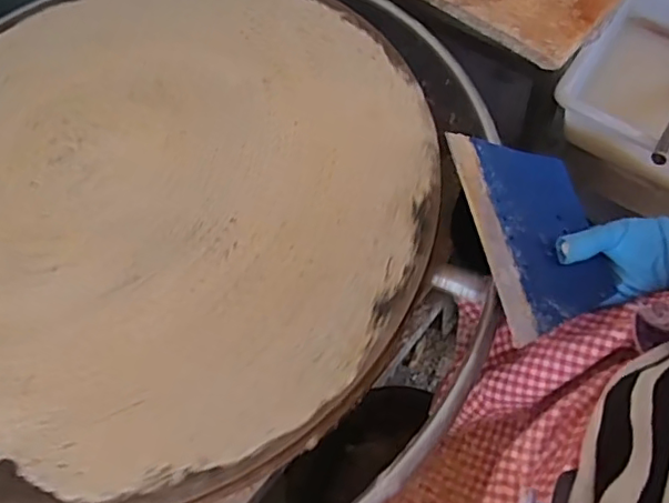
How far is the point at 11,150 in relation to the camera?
2.127ft

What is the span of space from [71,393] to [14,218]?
0.19 metres

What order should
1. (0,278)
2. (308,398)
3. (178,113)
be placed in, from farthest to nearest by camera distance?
(178,113) → (0,278) → (308,398)

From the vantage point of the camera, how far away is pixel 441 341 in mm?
1079

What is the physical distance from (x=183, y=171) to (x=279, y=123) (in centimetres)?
10.4

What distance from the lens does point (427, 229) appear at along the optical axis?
55.2 cm

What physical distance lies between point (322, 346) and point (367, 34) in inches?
13.60

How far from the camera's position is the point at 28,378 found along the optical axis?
0.55 meters

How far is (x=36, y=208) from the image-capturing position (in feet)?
2.03

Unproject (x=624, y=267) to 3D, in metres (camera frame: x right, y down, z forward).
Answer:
(0.259, 0.013, 0.542)

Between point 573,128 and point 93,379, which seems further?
point 573,128

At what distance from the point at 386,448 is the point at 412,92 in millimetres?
522

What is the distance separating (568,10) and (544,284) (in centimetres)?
34.6

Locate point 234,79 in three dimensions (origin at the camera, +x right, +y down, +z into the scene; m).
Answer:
(-0.105, -0.185, 0.656)

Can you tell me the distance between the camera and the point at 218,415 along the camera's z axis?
1.690 ft

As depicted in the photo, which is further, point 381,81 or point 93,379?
point 381,81

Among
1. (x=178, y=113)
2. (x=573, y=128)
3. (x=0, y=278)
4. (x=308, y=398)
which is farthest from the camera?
(x=573, y=128)

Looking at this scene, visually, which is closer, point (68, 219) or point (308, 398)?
point (308, 398)

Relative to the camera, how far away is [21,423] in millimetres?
529

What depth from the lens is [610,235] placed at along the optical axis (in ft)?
1.76

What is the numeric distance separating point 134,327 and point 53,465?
11.4cm

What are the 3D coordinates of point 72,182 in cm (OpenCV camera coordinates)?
(-25.3, -7.1, 62.7)

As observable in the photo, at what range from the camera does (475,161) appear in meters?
0.56
